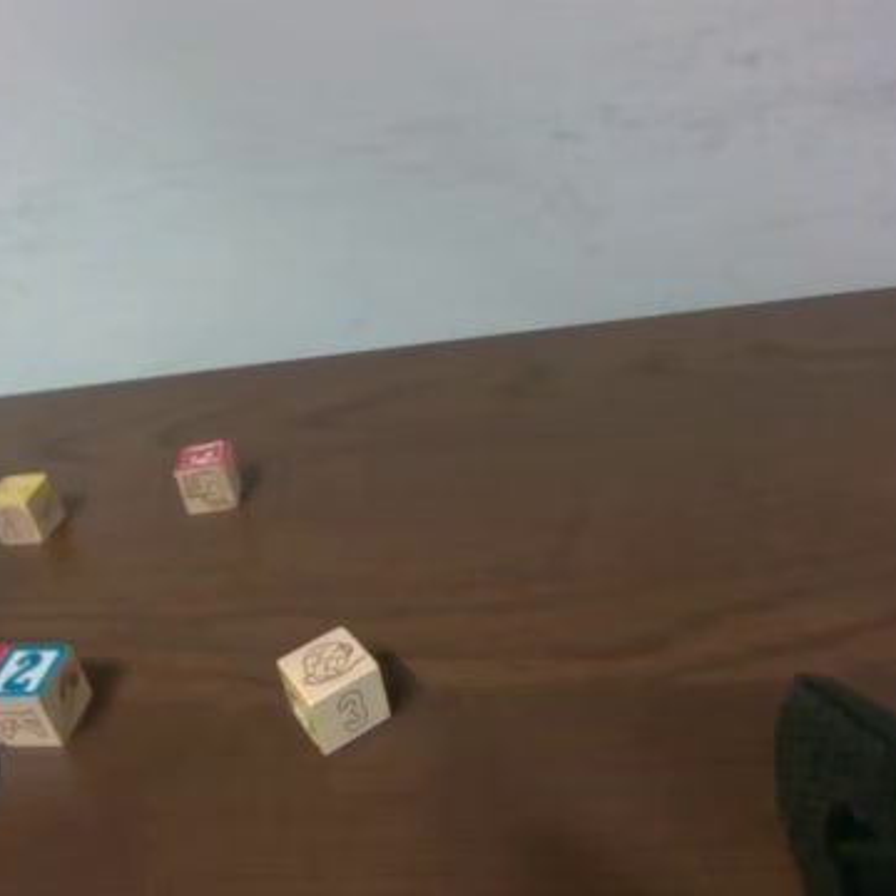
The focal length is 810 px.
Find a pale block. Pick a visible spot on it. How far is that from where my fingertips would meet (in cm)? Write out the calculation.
Where the fingertips would meet: at (366, 741), depth ≈ 9.5 cm
Pale block: at (329, 670), depth ≈ 30.3 cm
Ahead = object depth - fingertip depth = 30.3 - 9.5 = 20.8 cm
Right of the fingertips ≈ -1.4 cm
Down from the fingertips ≈ 5.0 cm
Distance = √(ahead² + right² + down²) = √(20.8² + (-1.4)² + 5.0²) = 21.4 cm
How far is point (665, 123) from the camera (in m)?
0.544
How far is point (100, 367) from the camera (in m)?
0.689
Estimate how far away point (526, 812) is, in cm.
27.3
